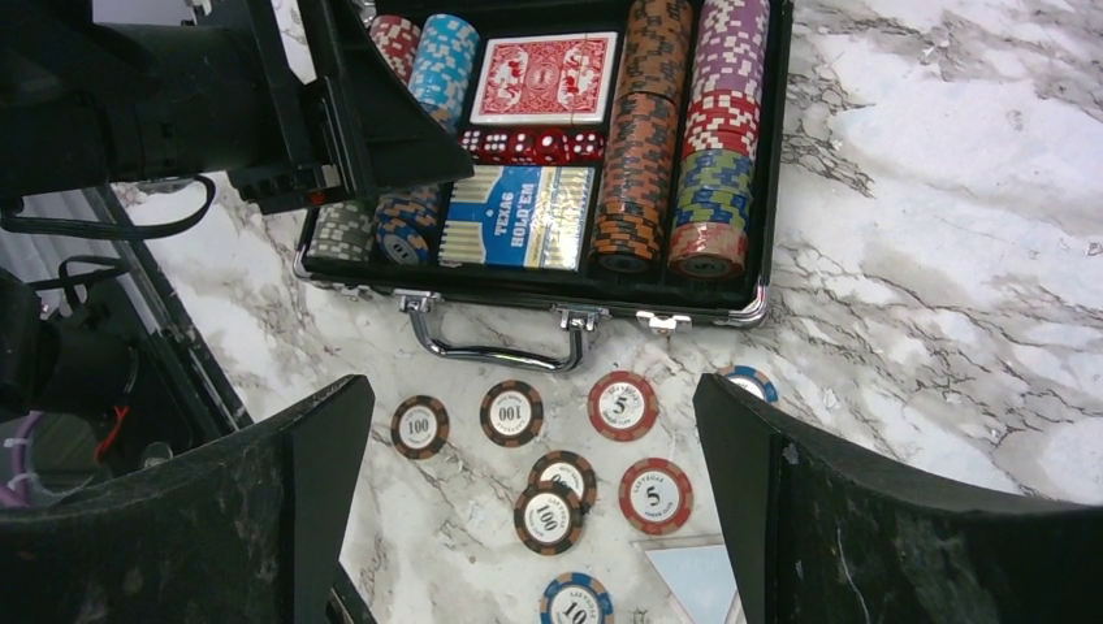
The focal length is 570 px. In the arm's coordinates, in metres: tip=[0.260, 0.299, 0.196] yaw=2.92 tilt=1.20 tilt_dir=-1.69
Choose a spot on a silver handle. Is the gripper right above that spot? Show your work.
Silver handle: pixel (415, 302)
Going straight down, the gripper lands at: (636, 445)
Error right in the image ≈ -0.124 m
Error up in the image ≈ 0.087 m
Image right, in the arm's axes = (cos(yaw), sin(yaw)) = (cos(2.92), sin(2.92)) = (-0.976, 0.220)
Image up, in the arm's axes = (-sin(yaw), cos(yaw)) = (-0.220, -0.976)
Move = error right × image right + error up × image up = -0.124 × (-0.976, 0.220) + 0.087 × (-0.220, -0.976) = (0.102, -0.112) m
Goal = tip + move = (0.260, 0.299) + (0.102, -0.112) = (0.362, 0.187) m
Distance to move = √(0.102² + (-0.112)²) = 0.151 m
Lined up (within 0.02 m)? 0.151 ≥ 0.02, so no
